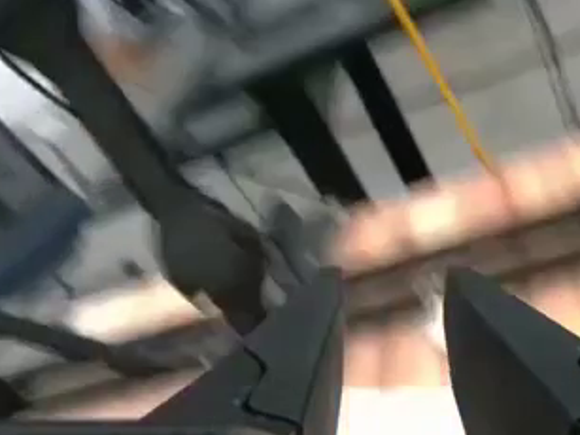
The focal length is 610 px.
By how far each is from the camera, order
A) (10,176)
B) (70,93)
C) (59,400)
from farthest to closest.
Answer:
(10,176)
(59,400)
(70,93)

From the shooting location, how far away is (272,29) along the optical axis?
0.994 meters

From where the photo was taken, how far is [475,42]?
2958mm

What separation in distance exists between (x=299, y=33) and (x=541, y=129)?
1546mm

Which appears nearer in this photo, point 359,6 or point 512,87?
point 359,6

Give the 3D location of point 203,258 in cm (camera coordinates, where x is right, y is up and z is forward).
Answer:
(-7.5, -3.5, 55.1)

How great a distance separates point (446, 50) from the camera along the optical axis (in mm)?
3060

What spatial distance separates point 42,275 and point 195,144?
53.78 inches

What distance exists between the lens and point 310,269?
2.179ft

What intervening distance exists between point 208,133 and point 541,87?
1.794 metres

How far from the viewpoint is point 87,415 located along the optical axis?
2.354ft

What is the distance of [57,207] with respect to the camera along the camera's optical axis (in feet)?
7.500

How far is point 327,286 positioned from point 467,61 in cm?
298.3

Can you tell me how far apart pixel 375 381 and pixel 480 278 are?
471mm

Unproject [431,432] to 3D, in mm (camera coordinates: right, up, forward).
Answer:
(108, -162, 465)

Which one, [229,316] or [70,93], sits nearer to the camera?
[70,93]

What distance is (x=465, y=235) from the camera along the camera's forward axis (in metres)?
0.622

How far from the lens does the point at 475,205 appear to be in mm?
653

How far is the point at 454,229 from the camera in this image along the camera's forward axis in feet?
2.096

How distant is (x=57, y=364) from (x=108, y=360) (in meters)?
0.185

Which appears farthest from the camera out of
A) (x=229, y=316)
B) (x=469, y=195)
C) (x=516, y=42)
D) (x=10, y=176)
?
(x=516, y=42)

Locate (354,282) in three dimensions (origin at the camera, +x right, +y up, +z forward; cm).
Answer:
(6.8, -6.7, 63.9)

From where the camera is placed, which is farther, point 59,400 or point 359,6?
point 359,6
